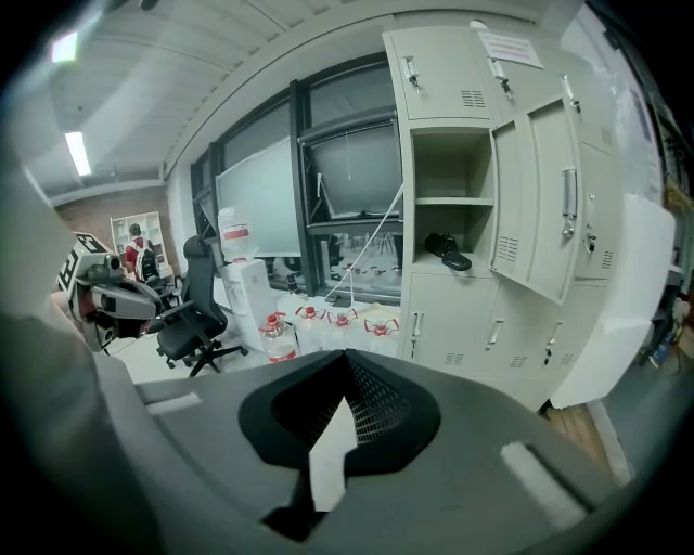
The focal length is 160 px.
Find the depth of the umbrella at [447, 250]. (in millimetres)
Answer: About 510 millimetres from the camera.
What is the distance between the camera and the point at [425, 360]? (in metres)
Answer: Maybe 0.588 metres.
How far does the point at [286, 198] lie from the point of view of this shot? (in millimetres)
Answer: Close to 1485 millimetres.
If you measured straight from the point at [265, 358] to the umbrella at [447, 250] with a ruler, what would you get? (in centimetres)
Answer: About 155.3 centimetres, straight-line.
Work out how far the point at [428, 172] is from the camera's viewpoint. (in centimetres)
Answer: I'd estimate 70.1 centimetres.
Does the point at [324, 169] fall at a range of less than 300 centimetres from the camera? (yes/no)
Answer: yes
